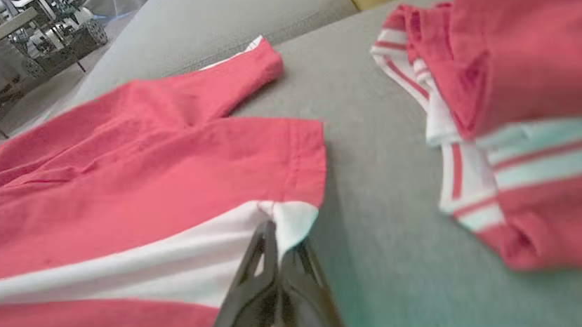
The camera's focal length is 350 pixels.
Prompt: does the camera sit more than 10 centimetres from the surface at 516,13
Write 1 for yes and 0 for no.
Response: 1

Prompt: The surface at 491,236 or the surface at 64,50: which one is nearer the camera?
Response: surface at 491,236

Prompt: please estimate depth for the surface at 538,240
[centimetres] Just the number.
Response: 12.4

